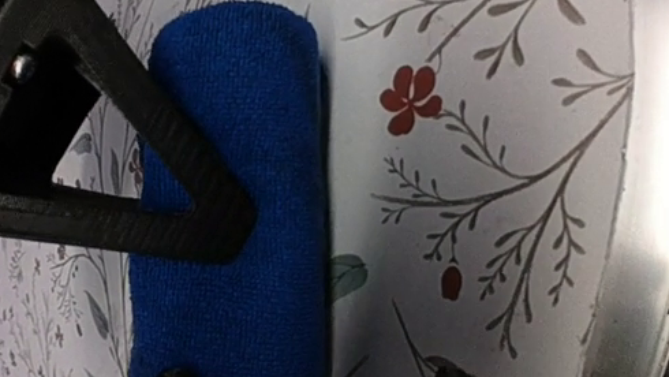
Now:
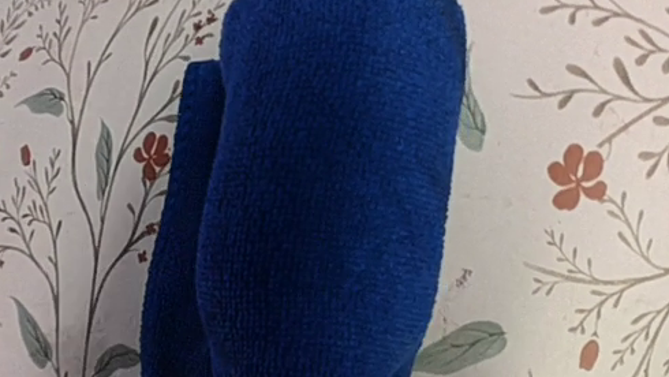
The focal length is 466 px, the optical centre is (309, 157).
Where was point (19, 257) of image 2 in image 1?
[84, 260]
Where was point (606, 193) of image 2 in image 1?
[442, 107]
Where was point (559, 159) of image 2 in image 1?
[389, 85]
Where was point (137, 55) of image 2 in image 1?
hidden
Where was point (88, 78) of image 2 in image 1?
[100, 119]
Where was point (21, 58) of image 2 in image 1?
hidden
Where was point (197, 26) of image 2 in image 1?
hidden
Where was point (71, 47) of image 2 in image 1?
hidden
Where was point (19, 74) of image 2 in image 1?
hidden
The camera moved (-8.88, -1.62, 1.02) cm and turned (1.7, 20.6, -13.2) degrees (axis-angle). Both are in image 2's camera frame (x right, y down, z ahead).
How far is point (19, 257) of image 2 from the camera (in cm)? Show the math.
Match in image 1: (84, 260)
Lens distortion: too large to triangulate
Estimated depth: about 15.8 cm
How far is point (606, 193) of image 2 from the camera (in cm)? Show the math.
Match in image 1: (442, 107)
Lens distortion: too large to triangulate
Estimated depth: about 11.0 cm
